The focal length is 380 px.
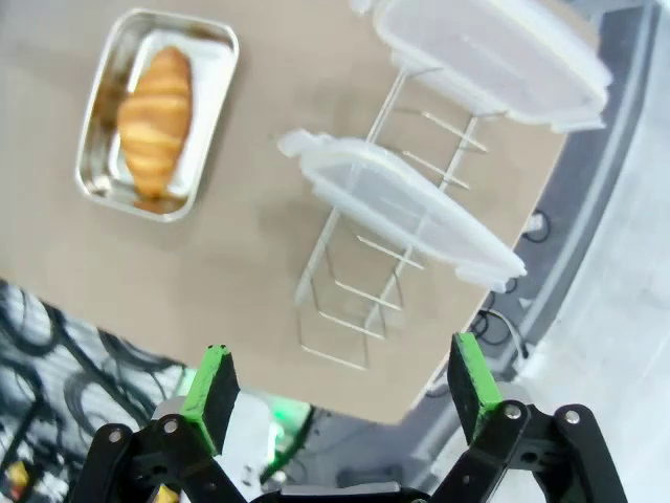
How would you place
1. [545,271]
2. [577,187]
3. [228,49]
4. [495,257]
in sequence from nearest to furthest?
[495,257] < [228,49] < [577,187] < [545,271]

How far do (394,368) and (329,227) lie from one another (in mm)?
201

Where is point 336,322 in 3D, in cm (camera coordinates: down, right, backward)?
(7.2, 0.1, -43.5)

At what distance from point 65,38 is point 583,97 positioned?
1.655 ft

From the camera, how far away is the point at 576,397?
1.204 m

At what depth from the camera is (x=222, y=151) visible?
0.358 metres

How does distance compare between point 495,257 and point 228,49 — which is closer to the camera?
point 495,257

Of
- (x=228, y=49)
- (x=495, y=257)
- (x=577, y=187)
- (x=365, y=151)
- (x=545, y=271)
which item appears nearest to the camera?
(x=365, y=151)

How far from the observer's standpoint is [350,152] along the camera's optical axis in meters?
0.221

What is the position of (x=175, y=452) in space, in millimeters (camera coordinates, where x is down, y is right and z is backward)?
(48, -40, -81)

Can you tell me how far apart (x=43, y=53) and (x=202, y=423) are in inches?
17.63

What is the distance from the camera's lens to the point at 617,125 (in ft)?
4.094

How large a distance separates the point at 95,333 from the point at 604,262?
167.2 cm

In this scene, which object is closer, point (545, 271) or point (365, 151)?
point (365, 151)

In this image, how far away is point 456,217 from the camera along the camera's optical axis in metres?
0.224

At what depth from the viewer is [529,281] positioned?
1.436 metres

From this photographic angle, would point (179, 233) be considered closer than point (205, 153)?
No

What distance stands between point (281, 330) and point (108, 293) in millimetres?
216

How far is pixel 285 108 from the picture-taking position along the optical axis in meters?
0.348

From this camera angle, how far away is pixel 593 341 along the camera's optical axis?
122.8 cm

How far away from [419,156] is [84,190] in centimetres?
33.2

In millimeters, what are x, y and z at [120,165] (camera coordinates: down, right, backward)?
(-98, -224, -348)

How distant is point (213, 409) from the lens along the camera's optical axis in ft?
0.351
